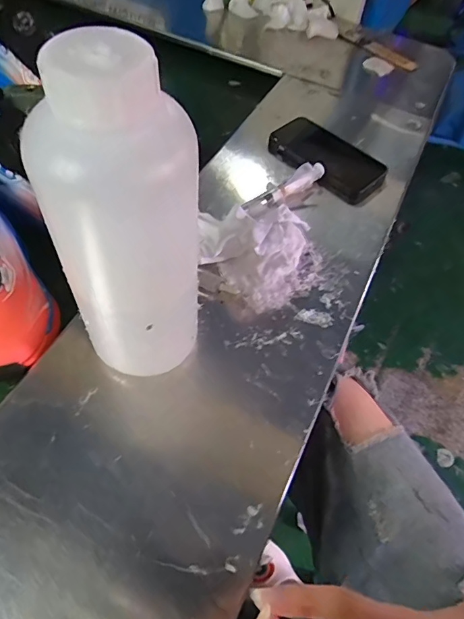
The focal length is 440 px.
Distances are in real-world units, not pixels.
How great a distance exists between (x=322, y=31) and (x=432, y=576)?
0.778m

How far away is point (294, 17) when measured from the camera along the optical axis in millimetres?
752

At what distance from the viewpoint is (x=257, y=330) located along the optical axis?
41.8 cm

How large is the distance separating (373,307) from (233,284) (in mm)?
986

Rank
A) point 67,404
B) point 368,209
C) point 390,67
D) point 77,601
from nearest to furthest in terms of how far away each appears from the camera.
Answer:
point 77,601
point 67,404
point 368,209
point 390,67

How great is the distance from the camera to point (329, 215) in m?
0.517

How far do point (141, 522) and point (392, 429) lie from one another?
0.879 ft

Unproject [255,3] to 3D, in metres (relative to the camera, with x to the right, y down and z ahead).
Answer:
(0.042, -0.555, 0.803)

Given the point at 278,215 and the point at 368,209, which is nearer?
the point at 278,215

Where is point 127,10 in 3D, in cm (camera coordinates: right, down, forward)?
(-23.1, -65.8, 97.4)

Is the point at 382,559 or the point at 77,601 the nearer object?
the point at 77,601

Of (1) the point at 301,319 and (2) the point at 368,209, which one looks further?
(2) the point at 368,209

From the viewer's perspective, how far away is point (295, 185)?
0.510 meters

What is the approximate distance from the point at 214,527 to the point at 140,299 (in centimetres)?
17.5

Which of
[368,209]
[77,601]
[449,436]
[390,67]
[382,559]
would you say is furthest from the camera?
[449,436]

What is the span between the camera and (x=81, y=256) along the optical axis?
0.266 meters

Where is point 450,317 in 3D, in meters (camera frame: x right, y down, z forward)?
(0.697, 0.027, 1.409)

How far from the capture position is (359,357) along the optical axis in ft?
4.211

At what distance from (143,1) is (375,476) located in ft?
3.375

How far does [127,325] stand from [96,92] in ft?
0.513

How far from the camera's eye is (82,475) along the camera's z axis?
0.334 meters

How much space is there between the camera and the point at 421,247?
4.949 ft

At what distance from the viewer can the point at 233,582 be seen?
30.4 cm
